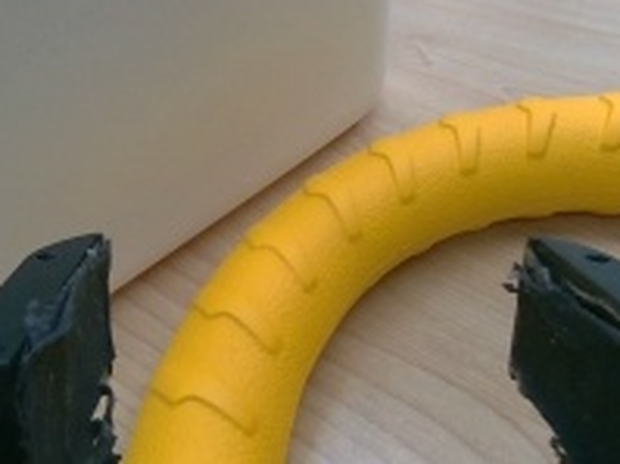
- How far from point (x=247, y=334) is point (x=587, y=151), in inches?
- 4.9 inches
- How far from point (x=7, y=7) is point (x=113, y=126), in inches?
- 1.9 inches
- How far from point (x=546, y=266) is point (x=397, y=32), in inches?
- 10.8 inches
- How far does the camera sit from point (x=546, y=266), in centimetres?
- 9.4 centimetres
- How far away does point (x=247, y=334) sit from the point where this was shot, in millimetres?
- 175 millimetres
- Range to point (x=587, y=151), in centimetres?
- 22.2 centimetres
